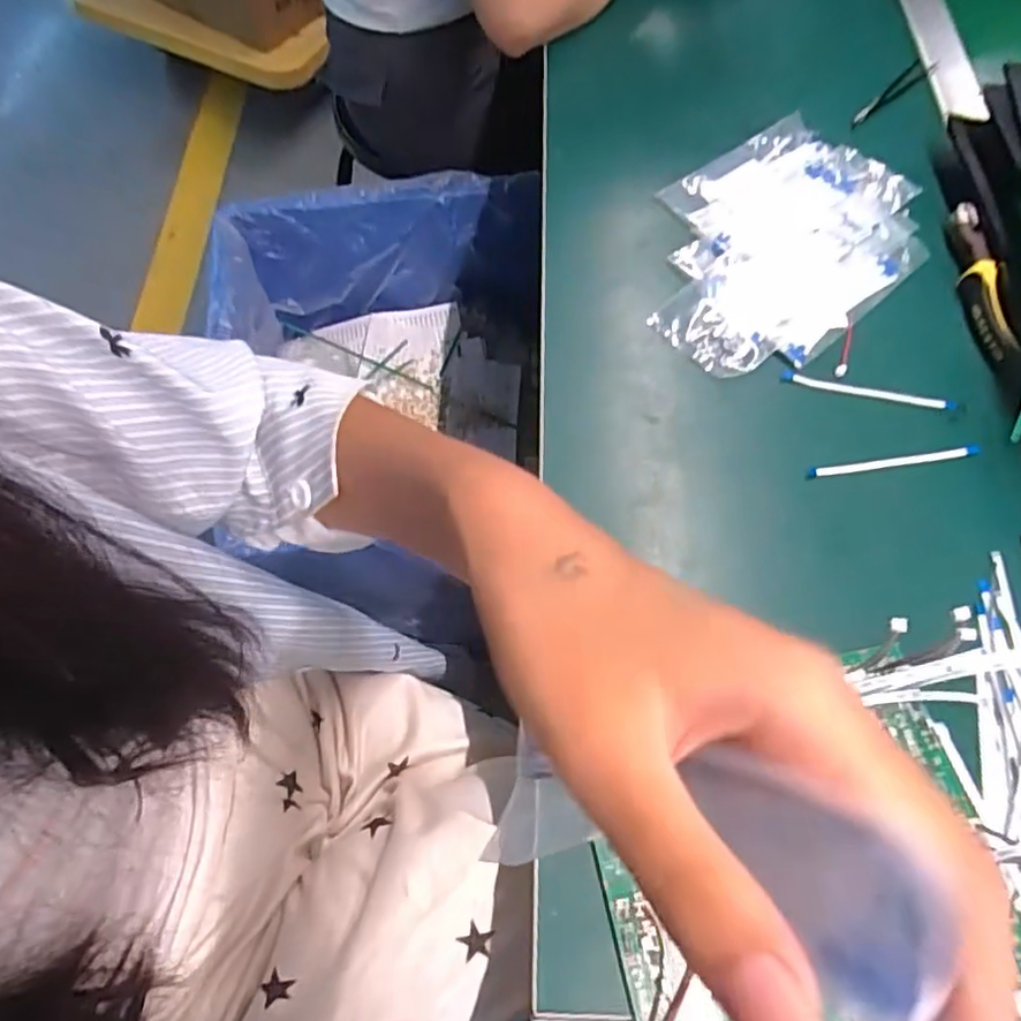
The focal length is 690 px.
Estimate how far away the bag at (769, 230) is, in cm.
52.3
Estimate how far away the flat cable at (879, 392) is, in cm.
47.9
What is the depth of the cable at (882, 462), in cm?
45.4
